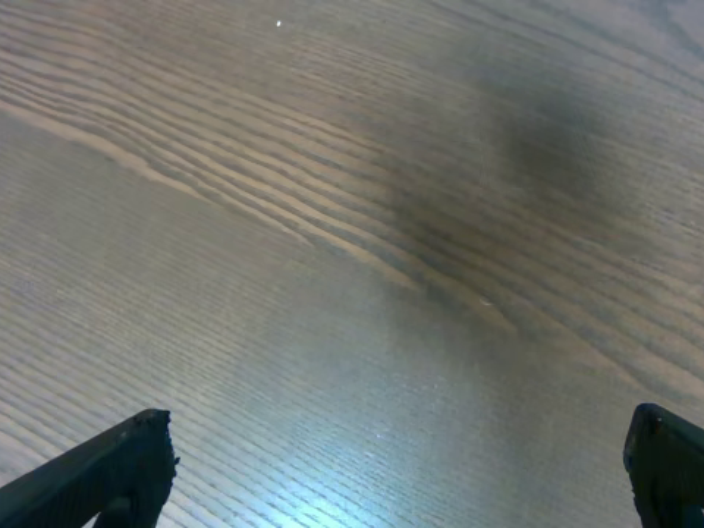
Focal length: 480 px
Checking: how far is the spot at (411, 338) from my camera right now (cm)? 28.1 cm
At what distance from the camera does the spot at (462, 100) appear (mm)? 314 mm
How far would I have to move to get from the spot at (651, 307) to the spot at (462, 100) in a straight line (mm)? 176 mm
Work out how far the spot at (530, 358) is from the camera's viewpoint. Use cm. 27.0 cm
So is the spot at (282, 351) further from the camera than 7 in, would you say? yes
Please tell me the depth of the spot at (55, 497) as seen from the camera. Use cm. 6.7 cm
